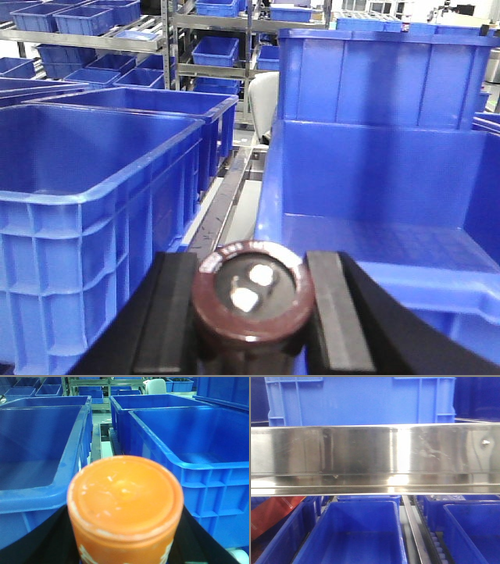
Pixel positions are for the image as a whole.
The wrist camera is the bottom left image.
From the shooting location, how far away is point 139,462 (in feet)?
0.314

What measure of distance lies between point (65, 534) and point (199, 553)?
0.057 metres

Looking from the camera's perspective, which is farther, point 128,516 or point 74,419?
point 74,419

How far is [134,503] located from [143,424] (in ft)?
1.236

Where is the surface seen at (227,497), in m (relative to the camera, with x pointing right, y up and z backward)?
(0.150, -0.050, -0.271)

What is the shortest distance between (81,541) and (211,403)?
835 millimetres

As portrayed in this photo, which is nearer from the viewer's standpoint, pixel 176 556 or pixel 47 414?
pixel 176 556

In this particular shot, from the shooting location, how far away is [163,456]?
300mm

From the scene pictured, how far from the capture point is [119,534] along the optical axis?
69 mm

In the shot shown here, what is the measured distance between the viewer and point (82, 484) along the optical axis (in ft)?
0.280

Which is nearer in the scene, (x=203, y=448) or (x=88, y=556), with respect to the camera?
(x=88, y=556)

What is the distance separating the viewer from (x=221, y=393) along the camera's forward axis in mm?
724

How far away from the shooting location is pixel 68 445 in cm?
28.9

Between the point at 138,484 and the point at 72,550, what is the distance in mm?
41

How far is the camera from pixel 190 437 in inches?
25.41

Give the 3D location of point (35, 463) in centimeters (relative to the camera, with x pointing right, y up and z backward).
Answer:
(-24.8, -0.6, -57.4)

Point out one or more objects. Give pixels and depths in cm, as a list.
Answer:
- orange cylinder (124, 497): 7.9 cm

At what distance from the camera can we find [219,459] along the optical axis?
61.8cm
